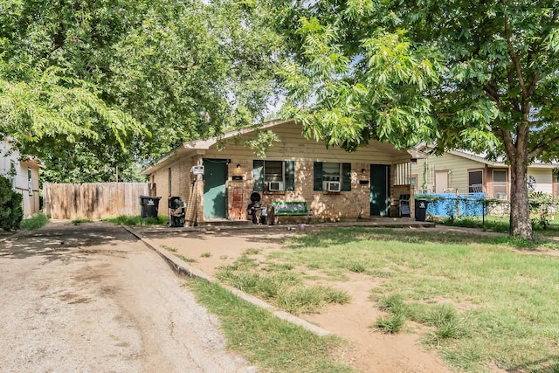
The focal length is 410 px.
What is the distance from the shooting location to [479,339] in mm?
3545

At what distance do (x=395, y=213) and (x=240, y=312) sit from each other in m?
15.2

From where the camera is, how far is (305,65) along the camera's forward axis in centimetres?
1131

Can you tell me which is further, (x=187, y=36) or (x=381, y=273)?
(x=187, y=36)

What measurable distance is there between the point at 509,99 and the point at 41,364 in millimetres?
11731

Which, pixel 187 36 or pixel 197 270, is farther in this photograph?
pixel 187 36

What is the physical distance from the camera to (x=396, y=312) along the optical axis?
4293mm

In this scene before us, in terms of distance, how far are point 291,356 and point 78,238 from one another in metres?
11.1

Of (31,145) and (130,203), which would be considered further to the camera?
(130,203)

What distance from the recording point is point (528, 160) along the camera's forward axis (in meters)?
11.1

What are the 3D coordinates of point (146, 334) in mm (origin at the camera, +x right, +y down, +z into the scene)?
(-1308, 1450, 3984)

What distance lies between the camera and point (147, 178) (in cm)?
4244

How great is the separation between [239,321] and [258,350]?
2.32 feet

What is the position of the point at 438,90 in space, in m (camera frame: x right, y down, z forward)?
(4.34, -2.61, 11.03)

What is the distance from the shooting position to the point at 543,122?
10.7 m

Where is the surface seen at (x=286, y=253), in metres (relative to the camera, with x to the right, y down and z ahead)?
(0.13, 1.38, 8.32)

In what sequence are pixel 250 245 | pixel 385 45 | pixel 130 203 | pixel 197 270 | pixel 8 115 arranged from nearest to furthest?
1. pixel 8 115
2. pixel 197 270
3. pixel 385 45
4. pixel 250 245
5. pixel 130 203

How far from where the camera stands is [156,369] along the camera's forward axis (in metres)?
3.19

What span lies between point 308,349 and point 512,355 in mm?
1621

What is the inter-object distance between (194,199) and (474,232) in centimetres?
970

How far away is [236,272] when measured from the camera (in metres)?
6.29

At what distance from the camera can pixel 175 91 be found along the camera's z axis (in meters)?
10.3

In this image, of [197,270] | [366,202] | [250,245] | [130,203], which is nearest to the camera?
[197,270]
